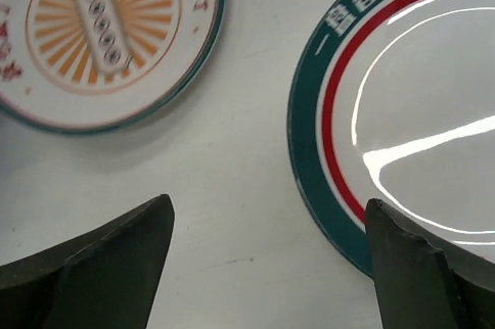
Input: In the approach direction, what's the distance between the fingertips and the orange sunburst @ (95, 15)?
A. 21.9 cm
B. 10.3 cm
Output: A. 21.9 cm
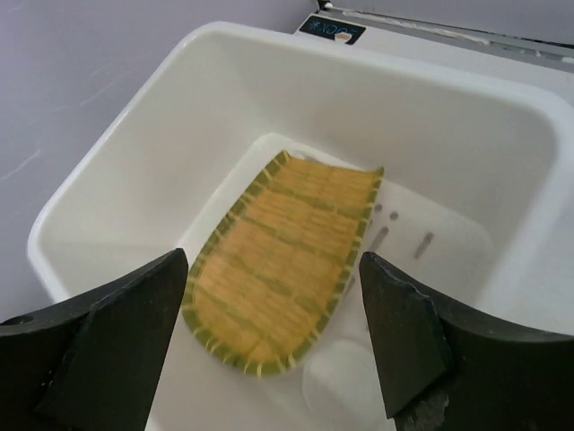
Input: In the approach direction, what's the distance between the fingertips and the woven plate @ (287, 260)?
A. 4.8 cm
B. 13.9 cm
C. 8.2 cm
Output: C. 8.2 cm
